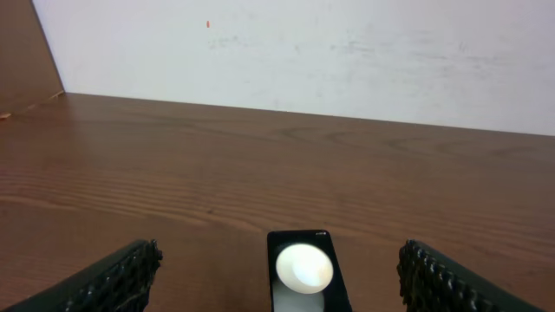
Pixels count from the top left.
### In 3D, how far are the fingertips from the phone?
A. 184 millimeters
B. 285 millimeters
A

